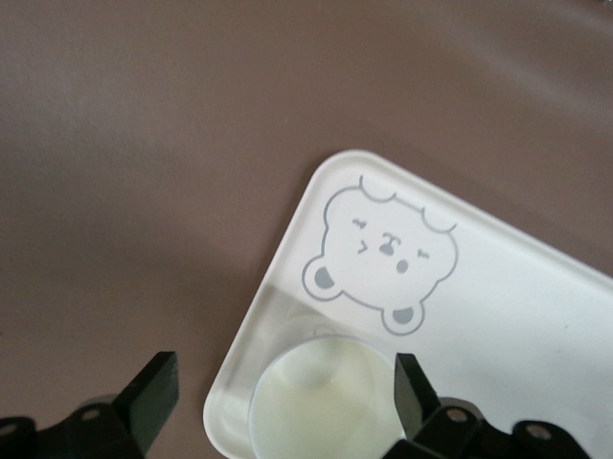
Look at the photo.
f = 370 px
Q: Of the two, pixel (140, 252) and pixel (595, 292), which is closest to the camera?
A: pixel (140, 252)
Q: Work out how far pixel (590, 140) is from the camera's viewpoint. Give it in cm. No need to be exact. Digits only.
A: 28
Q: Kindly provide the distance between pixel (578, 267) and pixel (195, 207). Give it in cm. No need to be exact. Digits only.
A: 28
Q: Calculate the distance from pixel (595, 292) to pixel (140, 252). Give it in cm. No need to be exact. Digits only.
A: 33
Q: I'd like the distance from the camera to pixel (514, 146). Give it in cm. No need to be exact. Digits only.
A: 27
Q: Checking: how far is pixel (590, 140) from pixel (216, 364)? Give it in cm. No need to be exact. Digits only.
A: 32
